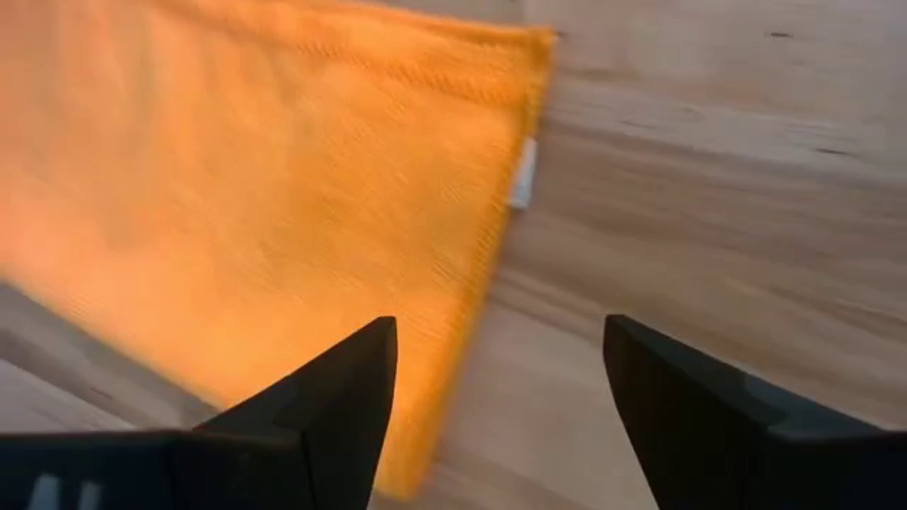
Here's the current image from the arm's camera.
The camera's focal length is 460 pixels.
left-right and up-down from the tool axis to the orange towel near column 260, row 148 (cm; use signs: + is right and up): [-9, 3]
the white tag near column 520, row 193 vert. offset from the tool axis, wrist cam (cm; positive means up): 2
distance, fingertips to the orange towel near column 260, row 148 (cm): 12
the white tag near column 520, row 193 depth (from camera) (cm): 15
